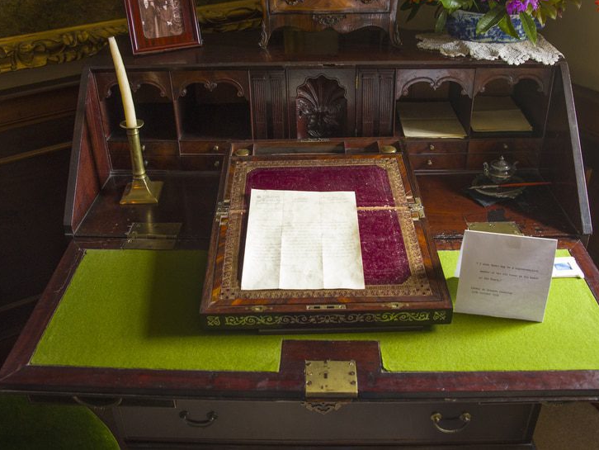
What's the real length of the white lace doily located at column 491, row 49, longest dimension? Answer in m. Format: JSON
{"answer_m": 0.3}
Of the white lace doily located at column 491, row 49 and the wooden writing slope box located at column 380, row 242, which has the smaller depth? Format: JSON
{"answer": "wooden writing slope box"}
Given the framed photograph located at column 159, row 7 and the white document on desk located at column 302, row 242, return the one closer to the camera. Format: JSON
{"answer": "white document on desk"}
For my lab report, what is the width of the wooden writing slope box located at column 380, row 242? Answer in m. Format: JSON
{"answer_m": 0.4}
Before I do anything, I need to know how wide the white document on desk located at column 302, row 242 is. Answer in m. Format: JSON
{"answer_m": 0.2}
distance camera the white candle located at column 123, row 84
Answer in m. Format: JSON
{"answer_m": 1.4}
